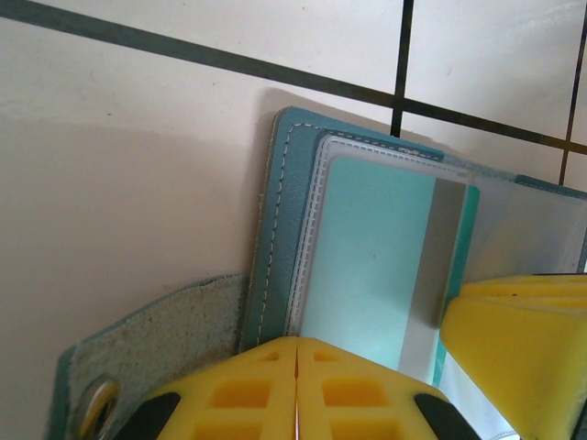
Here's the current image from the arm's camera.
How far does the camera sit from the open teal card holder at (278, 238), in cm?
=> Its depth is about 8.7 centimetres.
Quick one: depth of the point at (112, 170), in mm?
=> 73 millimetres from the camera.
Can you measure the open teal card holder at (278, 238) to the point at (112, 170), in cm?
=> Around 3.9 centimetres.
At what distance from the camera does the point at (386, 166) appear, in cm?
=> Maybe 10.1 centimetres.
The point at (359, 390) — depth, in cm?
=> The depth is 7.1 centimetres.
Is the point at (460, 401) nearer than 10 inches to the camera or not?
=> Yep.
